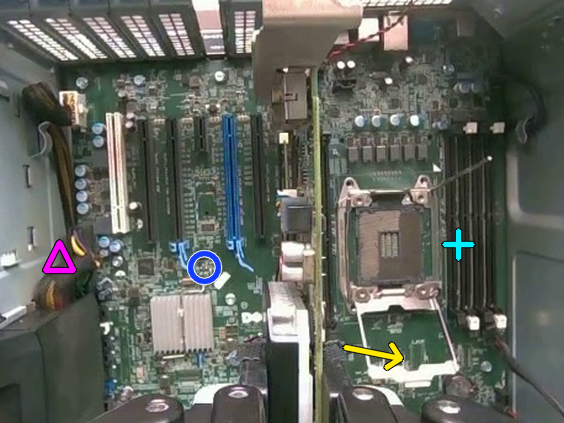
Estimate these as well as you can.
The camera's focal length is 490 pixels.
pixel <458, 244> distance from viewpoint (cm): 37.4
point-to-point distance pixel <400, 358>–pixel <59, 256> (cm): 26.4
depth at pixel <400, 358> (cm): 37.6
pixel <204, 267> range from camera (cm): 36.1
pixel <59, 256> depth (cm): 33.4
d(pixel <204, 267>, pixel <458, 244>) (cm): 19.4
